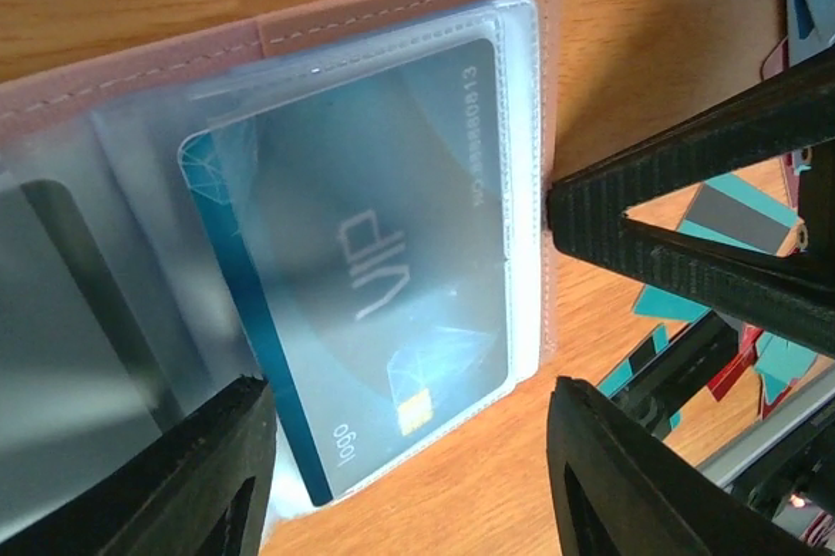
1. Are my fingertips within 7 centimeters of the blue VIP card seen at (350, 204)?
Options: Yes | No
Yes
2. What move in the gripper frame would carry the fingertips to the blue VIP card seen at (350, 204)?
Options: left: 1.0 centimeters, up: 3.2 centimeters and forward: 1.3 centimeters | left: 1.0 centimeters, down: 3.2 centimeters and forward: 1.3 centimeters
left: 1.0 centimeters, up: 3.2 centimeters and forward: 1.3 centimeters
